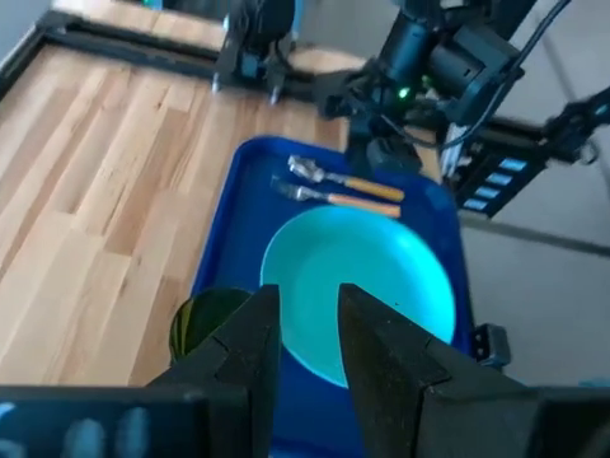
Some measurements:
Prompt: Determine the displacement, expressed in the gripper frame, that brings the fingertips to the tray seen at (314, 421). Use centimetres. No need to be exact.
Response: Right 3 cm, down 30 cm, forward 27 cm.

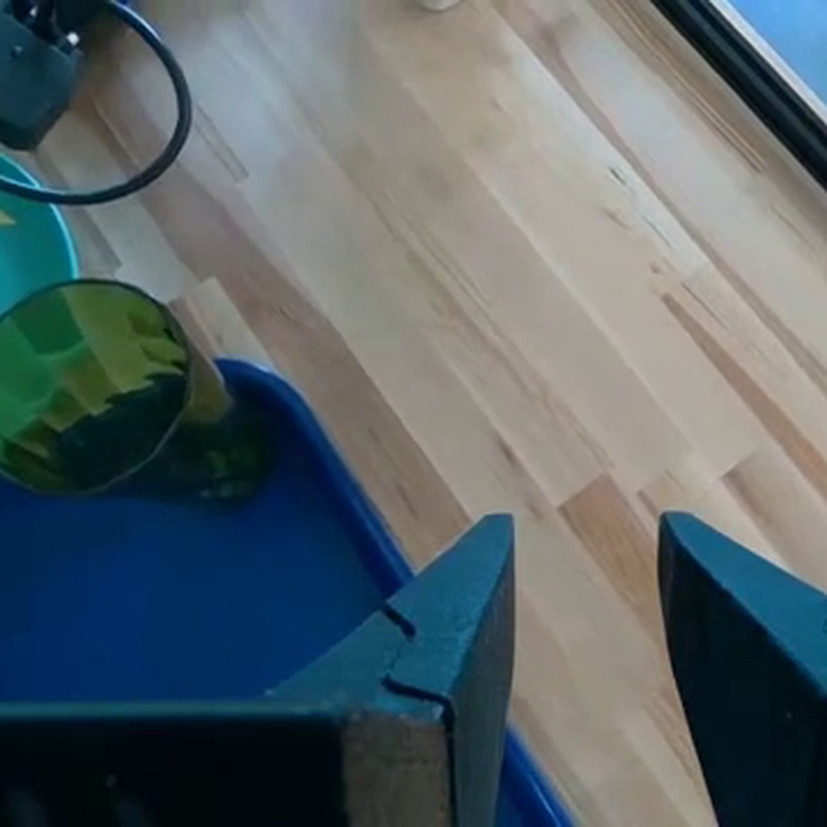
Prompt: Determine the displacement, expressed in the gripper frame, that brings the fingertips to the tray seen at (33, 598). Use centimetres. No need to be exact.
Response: Left 29 cm, down 19 cm, forward 27 cm.

